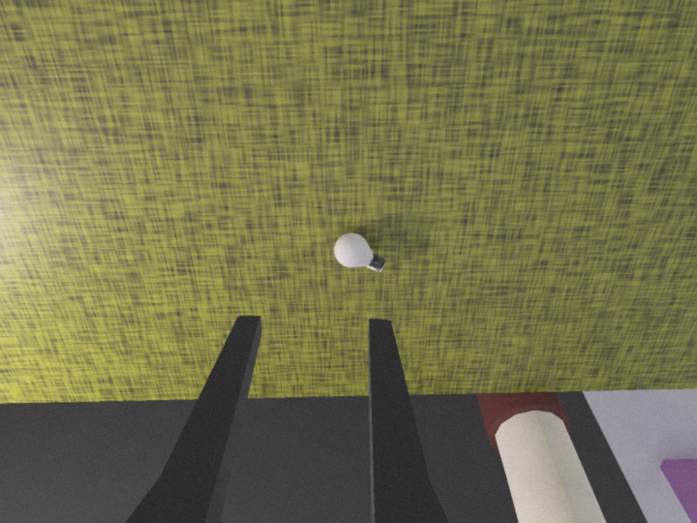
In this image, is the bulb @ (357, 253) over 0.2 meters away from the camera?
Yes.
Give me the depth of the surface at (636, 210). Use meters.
Estimated at 0.466 meters.
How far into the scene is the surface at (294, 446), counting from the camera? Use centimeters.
Depth: 90.9 centimeters.
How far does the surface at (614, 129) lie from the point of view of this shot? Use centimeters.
Depth: 42.5 centimeters.
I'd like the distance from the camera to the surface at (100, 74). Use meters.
0.394 meters or so.
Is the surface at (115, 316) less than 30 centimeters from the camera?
No.
